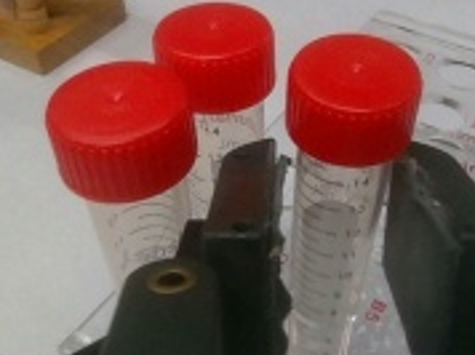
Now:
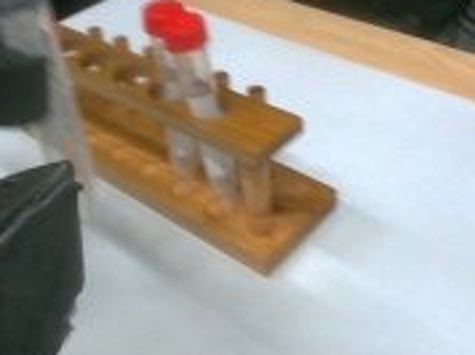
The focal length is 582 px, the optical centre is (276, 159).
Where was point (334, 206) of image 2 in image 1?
[124, 18]
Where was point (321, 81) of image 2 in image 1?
out of view
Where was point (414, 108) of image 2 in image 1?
out of view
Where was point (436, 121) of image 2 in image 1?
out of view
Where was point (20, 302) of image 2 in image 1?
on the gripper
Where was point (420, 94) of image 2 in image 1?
out of view
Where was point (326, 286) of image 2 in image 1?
hidden
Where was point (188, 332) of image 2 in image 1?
out of view
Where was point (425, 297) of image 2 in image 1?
hidden
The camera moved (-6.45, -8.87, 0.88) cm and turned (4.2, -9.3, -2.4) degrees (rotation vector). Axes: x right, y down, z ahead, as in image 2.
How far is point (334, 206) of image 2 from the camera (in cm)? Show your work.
In image 1: (124, 18)
Lens distortion: small
Without the rotation = (124, 18) rotated by (-4.2, 9.3, 2.4) degrees = (228, 62)
Shift in y = 62 - 206 = -144 px
Pixels from centre = 62 - 159 = -97 px
Depth = (focal length * move down - pixels from centre * move ahead) / shift = (582 * (-8.87) - (-97) * 0.88) / (-144) = (-5162.34 - (-85.36)) / (-144) = -5076.98 / (-144) = 35.3 cm
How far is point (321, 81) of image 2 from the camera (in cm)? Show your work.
In image 1: out of view, so can't triangulate
Depth: about 46.3 cm
